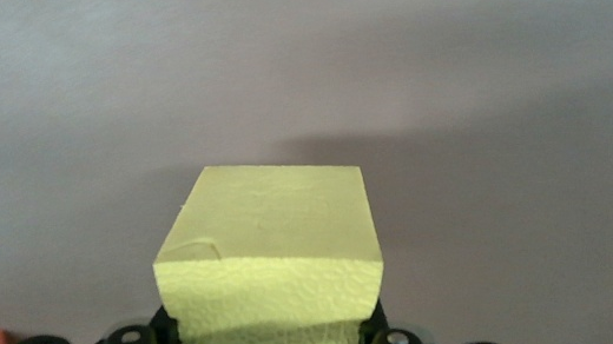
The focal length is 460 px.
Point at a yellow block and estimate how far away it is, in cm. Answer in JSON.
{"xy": [269, 263], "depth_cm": 11.8}
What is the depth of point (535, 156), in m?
0.242
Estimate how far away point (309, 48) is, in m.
0.228
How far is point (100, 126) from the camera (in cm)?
23.8
